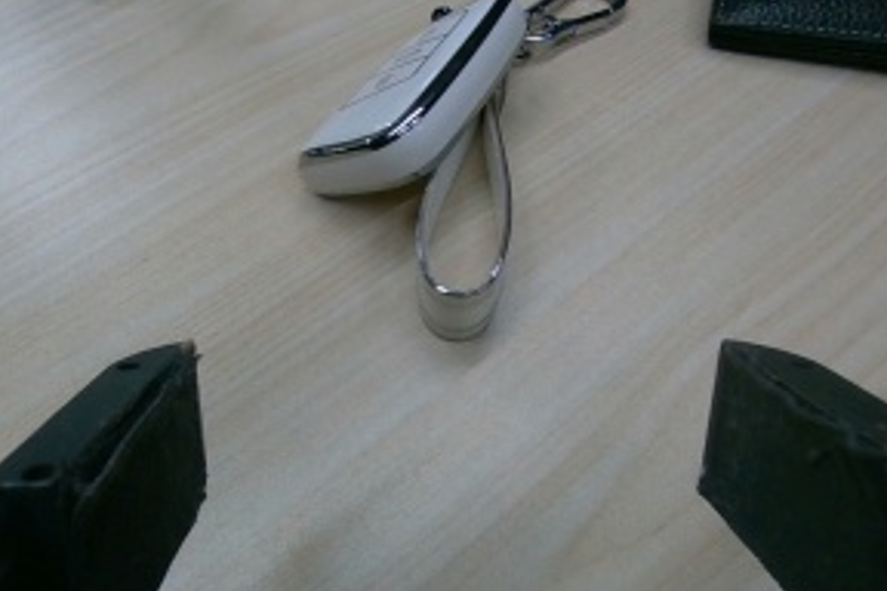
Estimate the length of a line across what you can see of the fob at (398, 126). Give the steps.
Physical span ≈ 6.9 cm
Endpoints: (327, 195), (520, 10)
Span in the image = √((520 - 327)² + (195 - 10)²) = 267 px
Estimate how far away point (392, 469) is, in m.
0.135
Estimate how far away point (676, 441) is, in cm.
13.5
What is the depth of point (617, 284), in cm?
15.5
